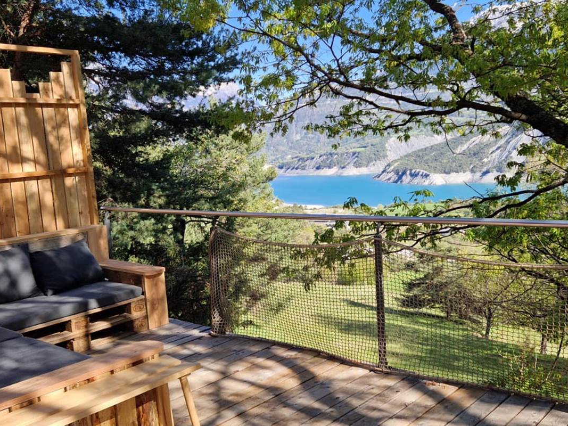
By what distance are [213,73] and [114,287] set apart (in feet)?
22.6

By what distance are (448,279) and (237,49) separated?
7.98 meters

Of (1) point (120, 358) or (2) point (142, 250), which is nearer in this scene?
(1) point (120, 358)

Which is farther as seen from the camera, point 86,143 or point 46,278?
point 86,143

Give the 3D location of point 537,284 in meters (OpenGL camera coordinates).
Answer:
(1.63, -0.46, -3.38)

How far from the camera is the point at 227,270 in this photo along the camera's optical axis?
13.0 feet

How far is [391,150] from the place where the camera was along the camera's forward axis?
3775cm

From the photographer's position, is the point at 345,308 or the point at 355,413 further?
the point at 345,308

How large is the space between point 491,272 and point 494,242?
447cm

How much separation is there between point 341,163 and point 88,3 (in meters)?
40.2

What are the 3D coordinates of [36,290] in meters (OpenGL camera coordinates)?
(-1.77, -0.55, -3.75)

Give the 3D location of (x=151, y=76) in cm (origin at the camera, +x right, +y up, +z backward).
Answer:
(-251, 258, -993)

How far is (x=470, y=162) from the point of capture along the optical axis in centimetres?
2198

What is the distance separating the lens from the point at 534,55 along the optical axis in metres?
6.39

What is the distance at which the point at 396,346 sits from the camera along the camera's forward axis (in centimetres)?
437

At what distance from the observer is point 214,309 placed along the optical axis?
3934 mm

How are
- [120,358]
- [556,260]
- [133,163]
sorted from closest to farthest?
[120,358] < [556,260] < [133,163]

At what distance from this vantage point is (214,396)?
2908 mm

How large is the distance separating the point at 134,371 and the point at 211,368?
1.31 meters

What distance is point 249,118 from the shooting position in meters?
8.76

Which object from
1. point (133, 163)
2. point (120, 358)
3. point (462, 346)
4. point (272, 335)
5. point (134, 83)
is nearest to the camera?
point (120, 358)

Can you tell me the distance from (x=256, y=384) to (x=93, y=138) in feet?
26.6

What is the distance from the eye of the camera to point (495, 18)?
7.90 meters
